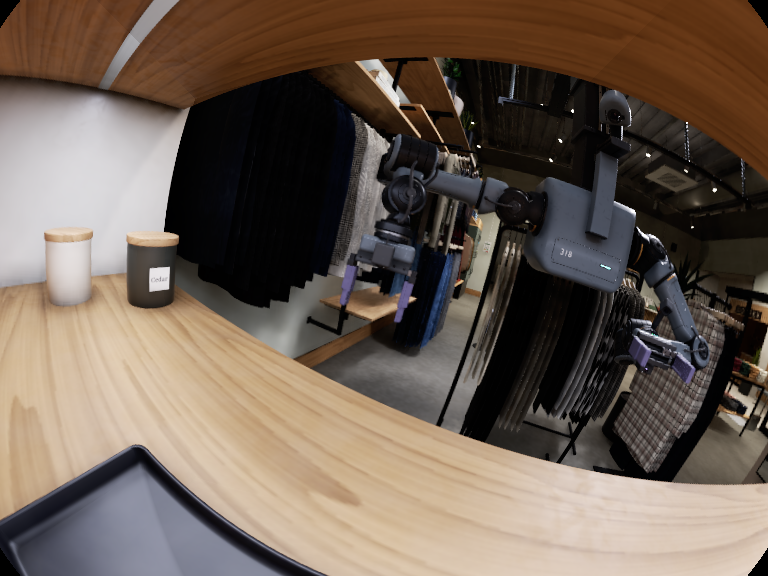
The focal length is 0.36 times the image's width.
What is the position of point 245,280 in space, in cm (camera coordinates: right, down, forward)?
(-33.2, -1.8, 61.5)

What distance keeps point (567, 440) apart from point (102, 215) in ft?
8.36

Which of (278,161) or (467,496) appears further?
(278,161)

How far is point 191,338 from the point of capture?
0.821ft

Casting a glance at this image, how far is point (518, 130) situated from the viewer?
5.16 meters

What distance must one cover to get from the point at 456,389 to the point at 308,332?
125.7cm

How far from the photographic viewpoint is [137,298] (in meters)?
0.26

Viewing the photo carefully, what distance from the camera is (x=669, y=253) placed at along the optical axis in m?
4.54

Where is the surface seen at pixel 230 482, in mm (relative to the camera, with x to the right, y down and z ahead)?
(-88, 111, 116)

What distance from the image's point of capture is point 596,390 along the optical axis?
0.88m

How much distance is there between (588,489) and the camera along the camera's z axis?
5.57 inches

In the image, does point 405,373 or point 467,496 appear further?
point 405,373

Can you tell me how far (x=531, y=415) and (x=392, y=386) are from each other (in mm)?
1161

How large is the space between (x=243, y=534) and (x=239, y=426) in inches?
3.78

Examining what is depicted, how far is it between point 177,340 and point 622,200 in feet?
27.10

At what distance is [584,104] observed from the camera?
1.845ft

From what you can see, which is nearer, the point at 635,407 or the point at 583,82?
the point at 583,82

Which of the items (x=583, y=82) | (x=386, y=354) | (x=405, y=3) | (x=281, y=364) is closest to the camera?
(x=405, y=3)

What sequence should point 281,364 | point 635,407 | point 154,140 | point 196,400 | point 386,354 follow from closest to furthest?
point 196,400
point 281,364
point 154,140
point 635,407
point 386,354

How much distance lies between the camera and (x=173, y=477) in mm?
88

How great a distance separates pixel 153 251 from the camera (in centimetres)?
26.2

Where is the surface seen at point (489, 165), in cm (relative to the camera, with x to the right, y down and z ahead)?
(271.6, -315.4, 637.8)

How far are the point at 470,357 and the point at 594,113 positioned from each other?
2.65 meters
